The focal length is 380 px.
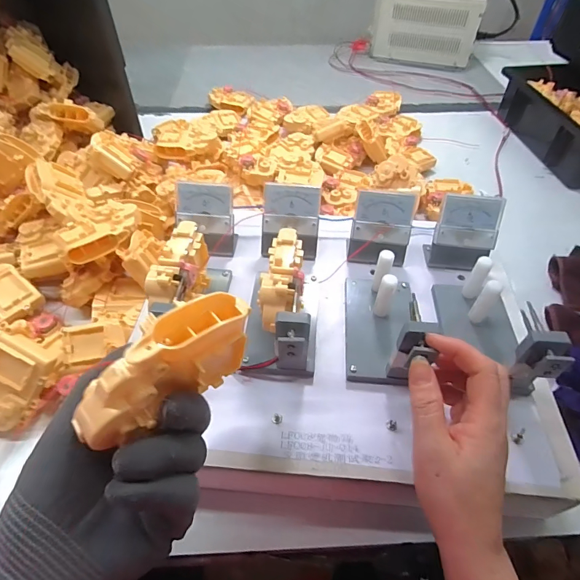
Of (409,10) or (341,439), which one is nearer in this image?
(341,439)

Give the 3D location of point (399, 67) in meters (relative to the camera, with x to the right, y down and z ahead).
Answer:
(0.287, -0.581, 1.006)

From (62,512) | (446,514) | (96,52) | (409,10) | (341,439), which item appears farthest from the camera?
(409,10)

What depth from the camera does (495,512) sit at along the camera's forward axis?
9.70 inches

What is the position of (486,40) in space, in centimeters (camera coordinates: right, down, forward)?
(51.8, -65.5, 101.2)

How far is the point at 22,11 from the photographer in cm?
64.0

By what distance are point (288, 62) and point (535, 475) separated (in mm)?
1039

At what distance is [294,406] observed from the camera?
0.337m

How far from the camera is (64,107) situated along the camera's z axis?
56.3cm

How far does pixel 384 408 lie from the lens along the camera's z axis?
338 millimetres

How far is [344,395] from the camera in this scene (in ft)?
1.135

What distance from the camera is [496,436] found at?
0.821 ft

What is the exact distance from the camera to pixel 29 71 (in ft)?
1.887

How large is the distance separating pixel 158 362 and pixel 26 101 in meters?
0.615

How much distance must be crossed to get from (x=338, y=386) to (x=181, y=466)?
0.596 ft

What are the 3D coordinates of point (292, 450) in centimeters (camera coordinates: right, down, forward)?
(0.2, 13.1, 31.3)

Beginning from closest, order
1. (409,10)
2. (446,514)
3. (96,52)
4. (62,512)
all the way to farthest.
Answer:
(62,512) < (446,514) < (96,52) < (409,10)

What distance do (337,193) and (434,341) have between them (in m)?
0.367

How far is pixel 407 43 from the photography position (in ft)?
3.245

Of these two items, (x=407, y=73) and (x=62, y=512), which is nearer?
(x=62, y=512)

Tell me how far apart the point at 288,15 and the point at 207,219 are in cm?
220.7

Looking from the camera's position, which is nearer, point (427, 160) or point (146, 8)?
point (427, 160)

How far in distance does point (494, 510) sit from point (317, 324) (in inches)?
8.25
